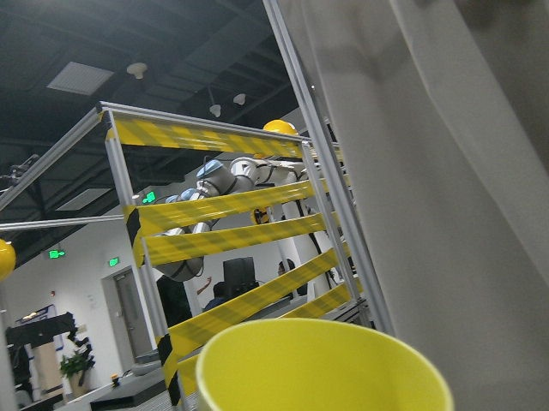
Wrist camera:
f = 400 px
From the viewpoint of this shot, is point column 250, row 324 under 7 centimetres away? (Y/N)
N
I'd like the distance from the camera to point column 425, row 365. (in centimeters) Use a full sentence.
Point column 425, row 365 is at a depth of 14.2 centimetres.
i need the depth for point column 436, row 378
(in centimeters) Use a full sentence.
The camera sees point column 436, row 378 at a depth of 13.7 centimetres.
Distance between point column 436, row 378 and point column 250, row 324 please
(in centimeters) Use a full sentence.
Point column 436, row 378 and point column 250, row 324 sit about 6.9 centimetres from each other.
